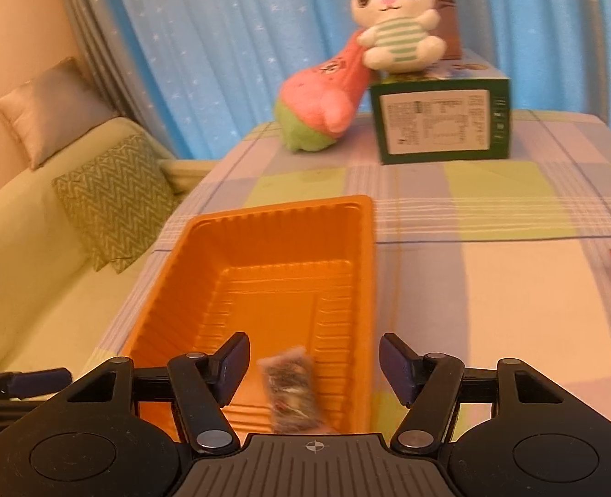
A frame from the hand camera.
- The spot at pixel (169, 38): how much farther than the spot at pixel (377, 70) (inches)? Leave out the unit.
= 22.3
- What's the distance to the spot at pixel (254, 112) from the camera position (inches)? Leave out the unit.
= 42.5
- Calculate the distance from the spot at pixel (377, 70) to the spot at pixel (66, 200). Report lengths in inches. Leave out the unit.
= 42.7
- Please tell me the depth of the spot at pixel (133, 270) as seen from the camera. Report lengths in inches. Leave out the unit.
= 41.8
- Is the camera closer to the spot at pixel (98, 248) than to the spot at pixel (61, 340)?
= no
